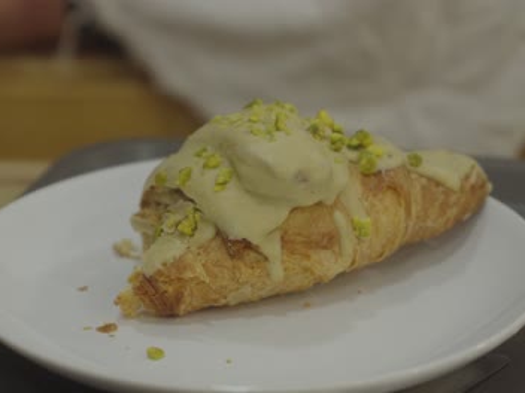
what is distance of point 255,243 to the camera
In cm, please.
54.8 cm

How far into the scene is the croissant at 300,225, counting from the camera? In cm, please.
55.8 cm

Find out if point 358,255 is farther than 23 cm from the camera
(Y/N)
Y

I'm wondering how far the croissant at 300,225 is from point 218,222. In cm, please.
3.1 cm

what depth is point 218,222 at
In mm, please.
549 mm

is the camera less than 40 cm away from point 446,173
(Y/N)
N

